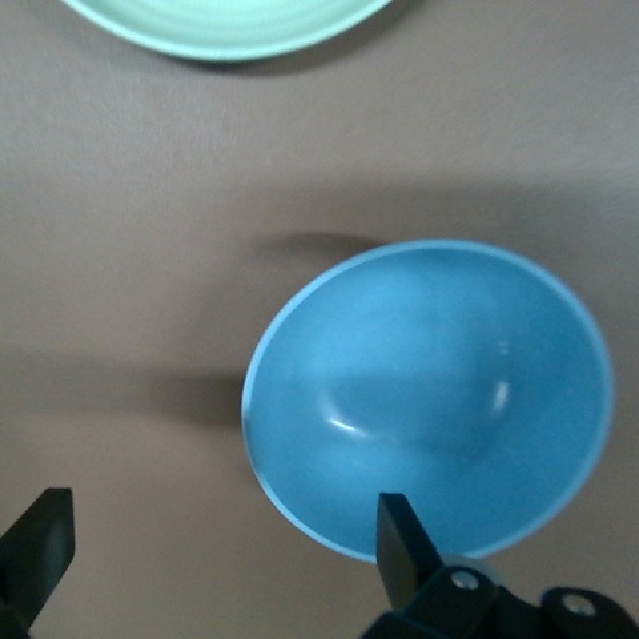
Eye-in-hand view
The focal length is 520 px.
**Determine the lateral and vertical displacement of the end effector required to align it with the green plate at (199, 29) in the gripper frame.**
You'd go 1.3 centimeters left and 17.2 centimeters up.

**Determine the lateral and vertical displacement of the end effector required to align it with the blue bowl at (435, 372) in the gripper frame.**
You'd go 9.2 centimeters right and 3.4 centimeters up.

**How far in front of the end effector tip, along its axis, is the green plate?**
Approx. 4.8 centimeters.

